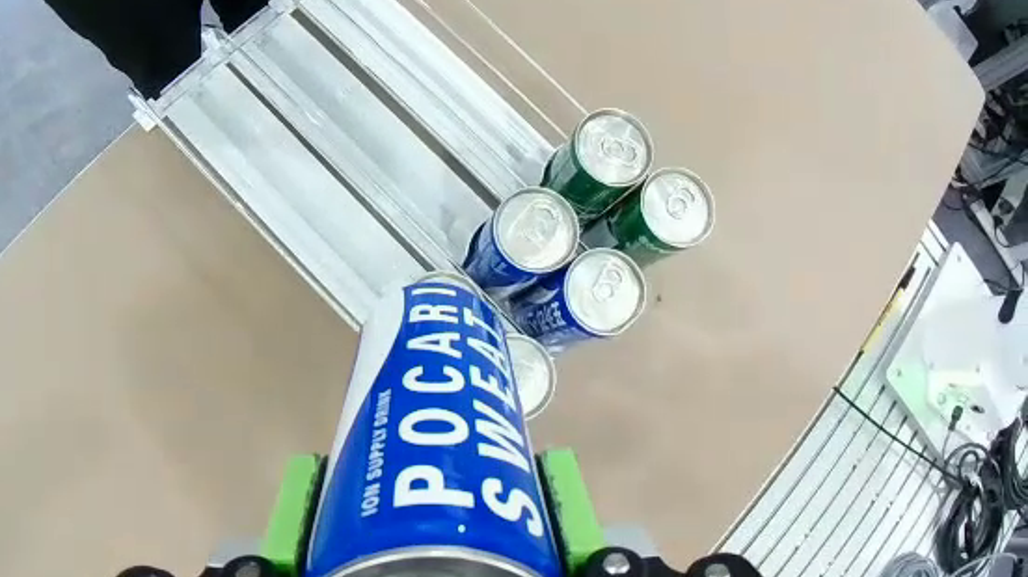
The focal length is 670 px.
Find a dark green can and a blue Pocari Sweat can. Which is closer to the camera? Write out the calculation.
Dark green can: at (604, 161), depth ≈ 39.7 cm
Blue Pocari Sweat can: at (434, 570), depth ≈ 9.8 cm
Comparison: 9.8 < 39.7
Closer: blue Pocari Sweat can
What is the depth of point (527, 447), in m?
0.138
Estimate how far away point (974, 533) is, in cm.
66.1
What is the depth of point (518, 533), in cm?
10.5
